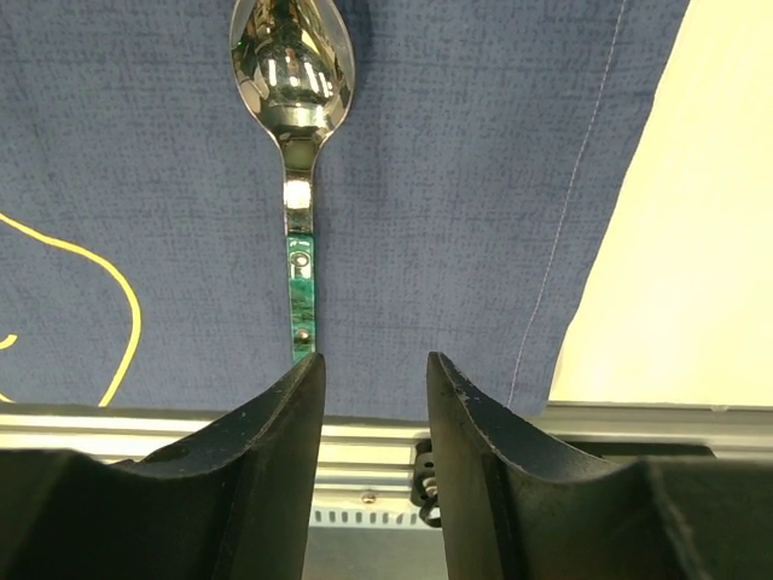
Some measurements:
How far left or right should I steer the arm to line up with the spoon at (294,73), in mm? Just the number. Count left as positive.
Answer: 26
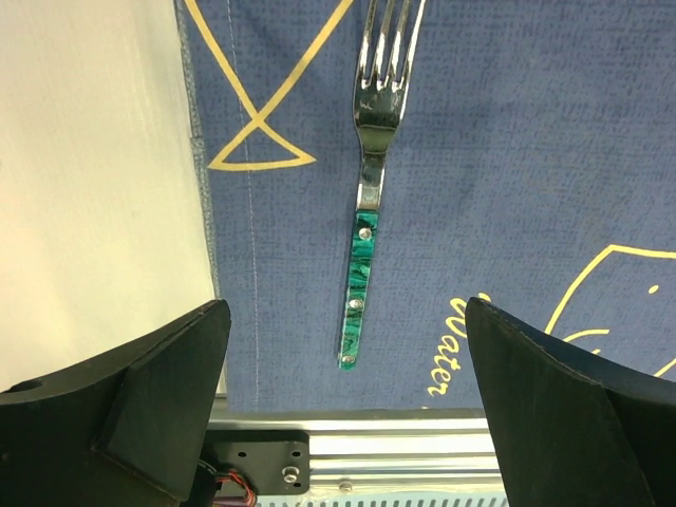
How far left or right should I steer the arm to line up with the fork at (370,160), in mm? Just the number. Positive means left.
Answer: -11
